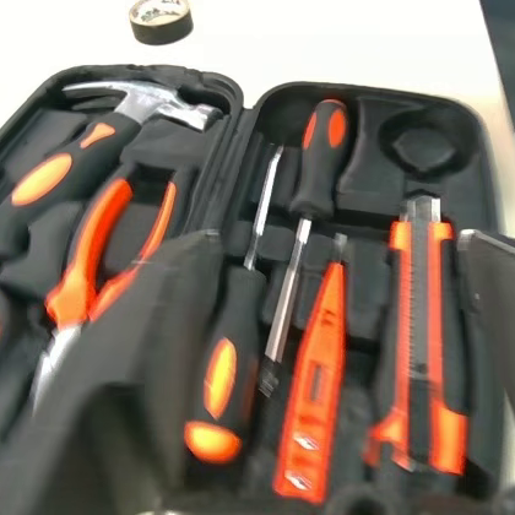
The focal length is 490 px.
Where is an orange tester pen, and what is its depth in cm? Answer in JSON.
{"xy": [314, 399], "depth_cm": 19.7}
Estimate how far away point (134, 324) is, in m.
0.071
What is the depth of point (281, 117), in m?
0.310
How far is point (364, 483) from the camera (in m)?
0.182
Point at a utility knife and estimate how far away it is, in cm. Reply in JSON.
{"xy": [423, 343], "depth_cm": 20.9}
